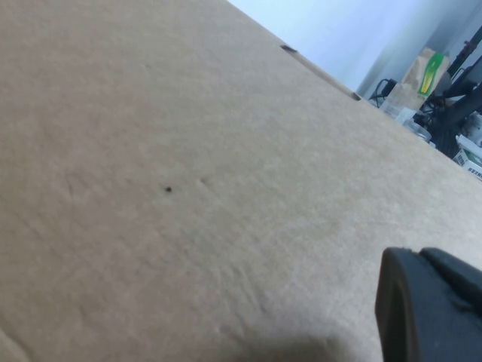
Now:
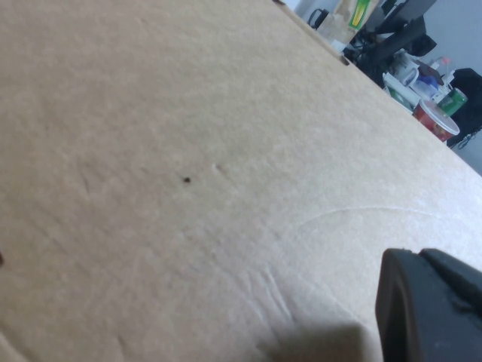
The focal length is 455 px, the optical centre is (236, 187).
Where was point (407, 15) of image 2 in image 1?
[476, 78]
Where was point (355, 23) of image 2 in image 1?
[424, 90]
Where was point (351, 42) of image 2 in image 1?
[420, 108]
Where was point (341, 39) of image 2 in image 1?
[411, 106]
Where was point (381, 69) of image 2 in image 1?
[454, 131]
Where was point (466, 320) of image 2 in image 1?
on the gripper
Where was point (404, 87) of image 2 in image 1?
[479, 148]
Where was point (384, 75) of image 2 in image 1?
[457, 137]
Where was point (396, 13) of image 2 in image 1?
[464, 77]
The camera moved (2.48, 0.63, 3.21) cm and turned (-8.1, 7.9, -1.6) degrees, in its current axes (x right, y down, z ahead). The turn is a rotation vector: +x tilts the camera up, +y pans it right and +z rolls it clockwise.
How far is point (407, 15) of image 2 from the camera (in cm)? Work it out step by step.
Match in image 1: (476, 78)
Lens distortion: small
With the camera's turn undone = (476, 78) rotated by (8.1, -7.9, 1.6) degrees = (413, 22)
Parallax in y = 22 - 15 = 7 px, too small to triangulate
Depth ≈ 137.1 cm
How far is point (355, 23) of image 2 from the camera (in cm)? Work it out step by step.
Match in image 1: (424, 90)
Lens distortion: small
With the camera's turn undone = (424, 90) rotated by (8.1, -7.9, 1.6) degrees = (363, 31)
Parallax in x = 363 - 355 = 8 px, too small to triangulate
Depth ≈ 103.0 cm
